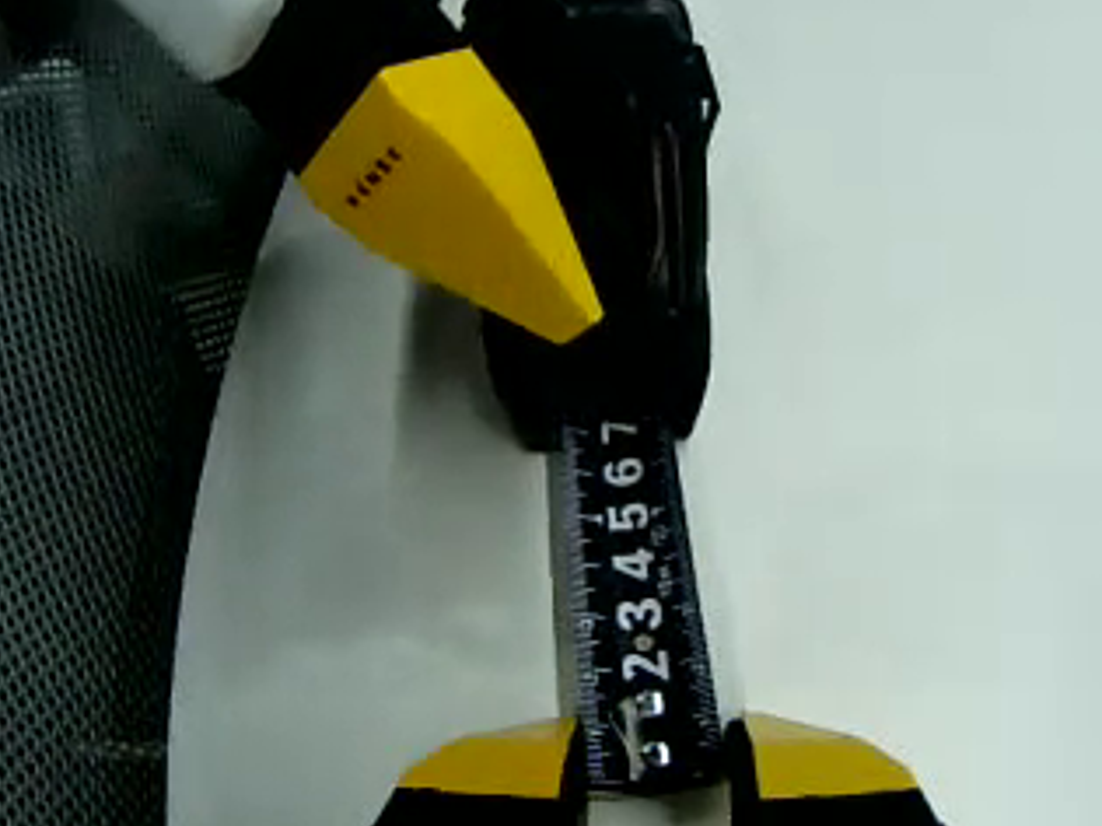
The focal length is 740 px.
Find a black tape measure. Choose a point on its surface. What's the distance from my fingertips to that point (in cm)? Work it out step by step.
Where the fingertips would meet: pixel (658, 714), depth: about 12.5 cm
Black tape measure: pixel (627, 607), depth: about 13.0 cm
Forward = object depth - fingertip depth = 13.0 - 12.5 = 0.5 cm
Right of the fingertips: about -0.5 cm
Down from the fingertips: about -2.0 cm
Total distance = sqrt(forward^2 + right^2 + down^2) = sqrt(0.5^2 + (-0.5)^2 + (-2.0)^2) = 2.1 cm
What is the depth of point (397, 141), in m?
0.095
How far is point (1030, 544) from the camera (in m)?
0.143
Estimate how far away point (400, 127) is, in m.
0.094
